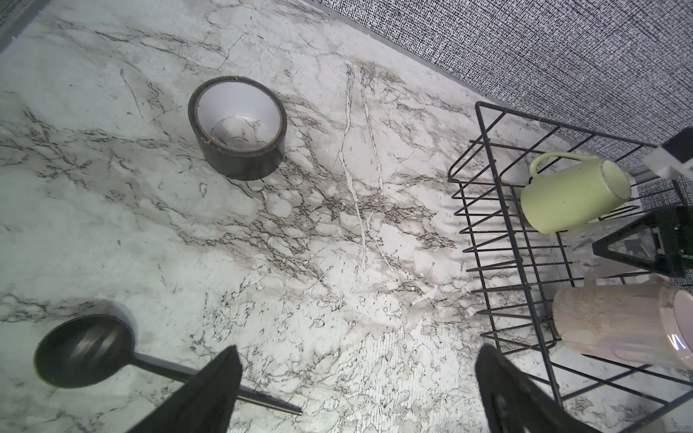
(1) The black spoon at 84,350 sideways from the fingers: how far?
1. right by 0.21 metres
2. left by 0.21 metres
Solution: 2
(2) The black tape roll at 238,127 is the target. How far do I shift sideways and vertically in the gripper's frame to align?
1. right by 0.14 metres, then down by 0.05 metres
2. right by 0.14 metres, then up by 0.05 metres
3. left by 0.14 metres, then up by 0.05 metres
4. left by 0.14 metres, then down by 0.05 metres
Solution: 3
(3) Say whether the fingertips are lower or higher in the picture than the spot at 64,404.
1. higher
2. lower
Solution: 1
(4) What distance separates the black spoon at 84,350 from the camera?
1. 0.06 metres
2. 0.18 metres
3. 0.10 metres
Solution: 2
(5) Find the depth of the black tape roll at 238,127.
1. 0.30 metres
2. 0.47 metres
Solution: 1
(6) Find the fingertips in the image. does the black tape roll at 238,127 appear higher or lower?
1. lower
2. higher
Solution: 2
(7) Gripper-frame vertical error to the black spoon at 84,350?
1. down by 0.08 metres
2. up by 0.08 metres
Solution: 1
